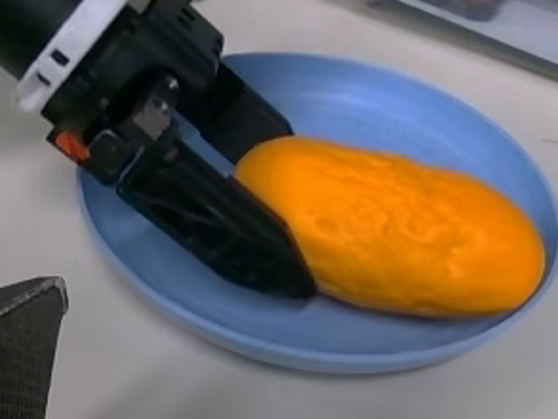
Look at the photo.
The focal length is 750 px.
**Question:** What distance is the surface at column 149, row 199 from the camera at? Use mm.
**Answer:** Roughly 239 mm.

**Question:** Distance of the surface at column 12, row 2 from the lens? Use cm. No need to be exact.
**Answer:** Roughly 23 cm.

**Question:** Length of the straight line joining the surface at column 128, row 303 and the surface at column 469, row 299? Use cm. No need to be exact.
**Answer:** Roughly 11 cm.

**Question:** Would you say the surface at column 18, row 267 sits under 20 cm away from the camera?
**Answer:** No.

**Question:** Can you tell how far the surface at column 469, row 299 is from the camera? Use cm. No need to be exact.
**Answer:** Roughly 25 cm.

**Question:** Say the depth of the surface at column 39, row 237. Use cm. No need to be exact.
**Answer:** Roughly 27 cm.

